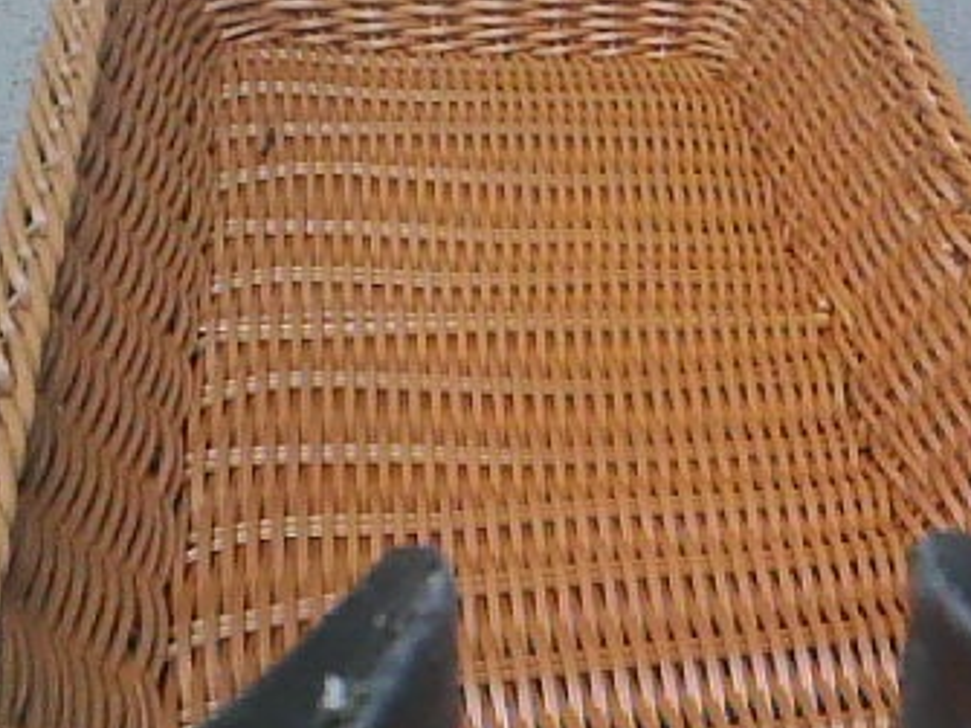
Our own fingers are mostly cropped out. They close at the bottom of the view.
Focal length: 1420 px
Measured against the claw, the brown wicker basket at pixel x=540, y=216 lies left.
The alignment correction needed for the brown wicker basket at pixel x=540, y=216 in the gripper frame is 0.036 metres to the left and 0.051 metres down.
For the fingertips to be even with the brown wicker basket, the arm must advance 0.302 metres.
